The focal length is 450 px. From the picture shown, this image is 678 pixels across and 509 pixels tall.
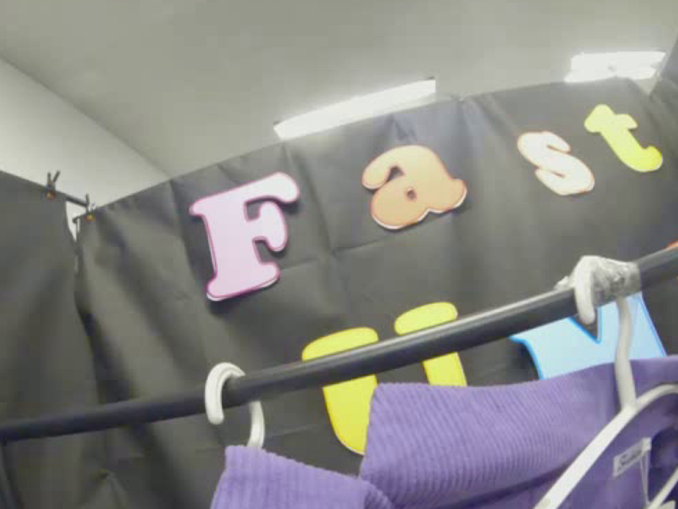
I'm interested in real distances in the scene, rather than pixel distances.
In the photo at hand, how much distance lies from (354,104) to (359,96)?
8.6 cm

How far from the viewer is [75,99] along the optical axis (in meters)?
2.015

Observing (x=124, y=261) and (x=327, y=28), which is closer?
(x=124, y=261)

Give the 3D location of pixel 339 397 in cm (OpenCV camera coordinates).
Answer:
(0.9, 31.8, 84.1)

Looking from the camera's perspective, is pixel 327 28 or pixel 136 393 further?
pixel 327 28

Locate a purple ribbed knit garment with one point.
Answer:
[523, 483]

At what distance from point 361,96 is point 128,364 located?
244.8 centimetres

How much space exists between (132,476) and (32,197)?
89.5 cm

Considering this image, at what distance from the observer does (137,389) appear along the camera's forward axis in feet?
2.814

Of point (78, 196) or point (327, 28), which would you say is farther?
point (327, 28)

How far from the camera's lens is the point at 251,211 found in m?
1.071

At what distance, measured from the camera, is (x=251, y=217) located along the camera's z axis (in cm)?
106.2

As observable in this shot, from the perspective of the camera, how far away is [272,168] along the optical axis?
1.122 meters

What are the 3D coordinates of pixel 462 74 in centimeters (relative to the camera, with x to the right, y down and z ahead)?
(88.1, -133.7, 263.8)

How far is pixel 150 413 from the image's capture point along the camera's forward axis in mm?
220

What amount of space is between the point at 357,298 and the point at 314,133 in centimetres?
52.7

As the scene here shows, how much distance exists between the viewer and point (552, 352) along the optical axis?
30.21 inches

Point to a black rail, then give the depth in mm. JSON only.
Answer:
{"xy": [412, 344], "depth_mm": 212}

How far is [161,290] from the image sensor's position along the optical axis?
0.994 m
